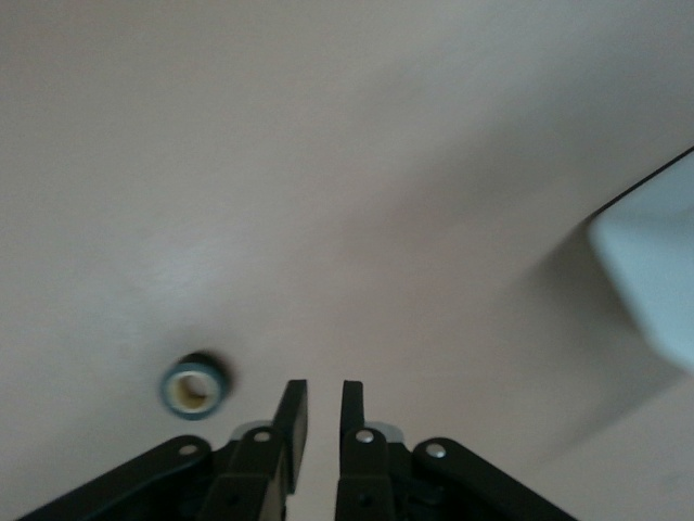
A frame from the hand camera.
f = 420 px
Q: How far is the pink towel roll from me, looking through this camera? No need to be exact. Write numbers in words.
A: not in the image
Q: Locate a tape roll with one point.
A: <195, 388>
